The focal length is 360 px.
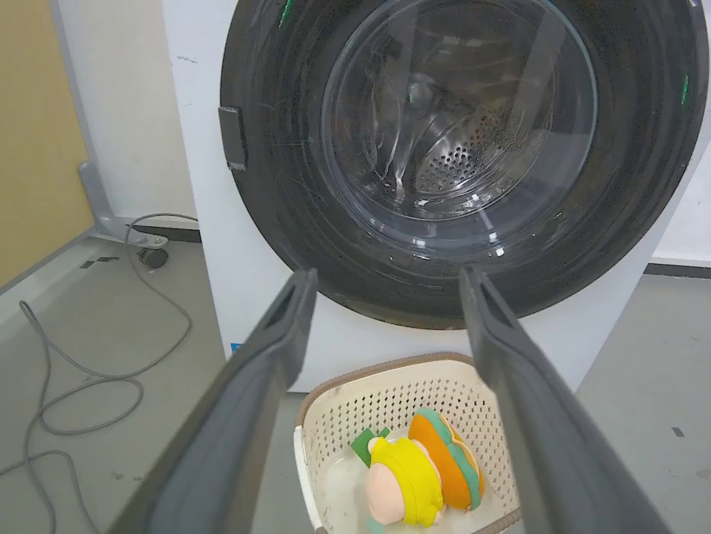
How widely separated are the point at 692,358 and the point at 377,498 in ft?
2.76

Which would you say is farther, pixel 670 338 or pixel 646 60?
pixel 670 338

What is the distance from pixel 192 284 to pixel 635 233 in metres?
0.97

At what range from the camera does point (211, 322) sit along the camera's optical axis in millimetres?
870

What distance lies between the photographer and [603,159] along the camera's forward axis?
0.39m

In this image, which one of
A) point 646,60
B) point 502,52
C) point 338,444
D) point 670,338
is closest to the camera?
point 646,60

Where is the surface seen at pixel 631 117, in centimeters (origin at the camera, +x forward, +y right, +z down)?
(35.4, 30.0, -16.3)

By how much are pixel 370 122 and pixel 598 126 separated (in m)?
0.27

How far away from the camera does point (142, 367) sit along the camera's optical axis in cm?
76.4

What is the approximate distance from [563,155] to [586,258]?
13.5 centimetres

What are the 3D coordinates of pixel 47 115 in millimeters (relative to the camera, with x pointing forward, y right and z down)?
(871, -712, -351)

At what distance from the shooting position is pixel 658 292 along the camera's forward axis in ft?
3.26

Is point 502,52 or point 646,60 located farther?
point 502,52

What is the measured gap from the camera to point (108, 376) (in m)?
0.74

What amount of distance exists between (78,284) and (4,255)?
18.3 cm

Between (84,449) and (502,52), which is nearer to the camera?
(502,52)

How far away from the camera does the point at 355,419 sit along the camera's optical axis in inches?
22.70

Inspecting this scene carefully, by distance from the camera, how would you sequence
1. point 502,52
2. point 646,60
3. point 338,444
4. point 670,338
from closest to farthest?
point 646,60 < point 502,52 < point 338,444 < point 670,338

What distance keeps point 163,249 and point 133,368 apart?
0.45 metres

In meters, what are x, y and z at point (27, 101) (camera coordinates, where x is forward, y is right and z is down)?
(0.816, -0.714, -0.361)

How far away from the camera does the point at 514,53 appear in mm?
382

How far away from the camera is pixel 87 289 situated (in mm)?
973

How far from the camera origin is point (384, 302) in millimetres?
495
